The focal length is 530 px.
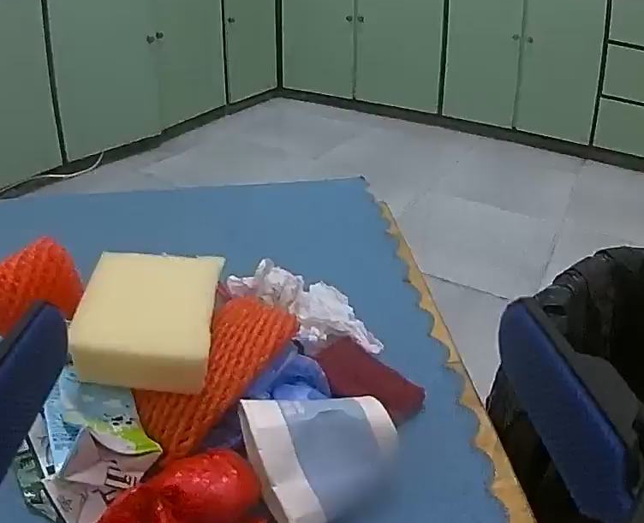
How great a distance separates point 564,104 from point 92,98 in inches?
77.22

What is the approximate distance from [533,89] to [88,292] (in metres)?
2.202

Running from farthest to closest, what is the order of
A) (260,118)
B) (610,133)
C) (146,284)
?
(260,118) > (610,133) > (146,284)

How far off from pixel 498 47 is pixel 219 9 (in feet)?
4.263

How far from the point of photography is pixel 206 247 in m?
0.520

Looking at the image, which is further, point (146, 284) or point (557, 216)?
point (557, 216)

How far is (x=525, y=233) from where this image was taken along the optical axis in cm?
156.8

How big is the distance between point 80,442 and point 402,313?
0.278 meters

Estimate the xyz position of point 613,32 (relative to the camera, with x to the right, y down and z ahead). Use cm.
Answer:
(121.4, -86.5, 175.5)

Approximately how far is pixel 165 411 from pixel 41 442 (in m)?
0.094

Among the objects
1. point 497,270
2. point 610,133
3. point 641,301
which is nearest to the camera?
point 641,301

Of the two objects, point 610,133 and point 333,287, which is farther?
point 610,133

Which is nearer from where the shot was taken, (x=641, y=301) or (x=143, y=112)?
(x=641, y=301)

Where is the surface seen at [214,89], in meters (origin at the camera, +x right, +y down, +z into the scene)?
(-0.511, -0.811, 2.369)

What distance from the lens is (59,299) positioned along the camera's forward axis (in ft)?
1.026

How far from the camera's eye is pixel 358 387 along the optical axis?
352 millimetres

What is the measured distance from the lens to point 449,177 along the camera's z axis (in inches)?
75.95

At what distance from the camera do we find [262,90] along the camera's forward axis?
2686 millimetres

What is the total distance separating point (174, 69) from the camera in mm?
2120

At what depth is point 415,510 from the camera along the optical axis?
28.2 cm

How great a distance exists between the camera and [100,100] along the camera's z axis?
6.094 ft

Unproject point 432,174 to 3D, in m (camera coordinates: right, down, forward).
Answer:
(0.418, -0.321, 1.943)

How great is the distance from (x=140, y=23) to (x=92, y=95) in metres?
0.360
